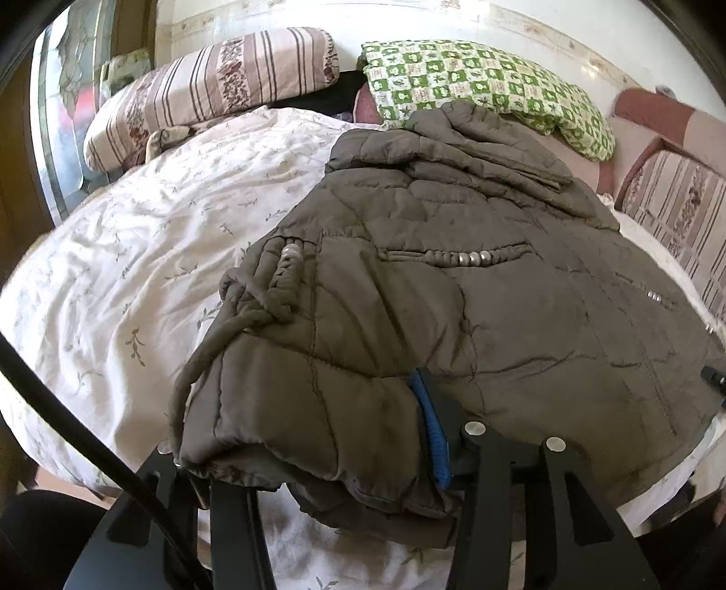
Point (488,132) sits 0.330 m from the camera.
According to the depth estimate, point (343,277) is 0.132 m from the camera.
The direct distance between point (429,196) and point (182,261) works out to 0.231 m.
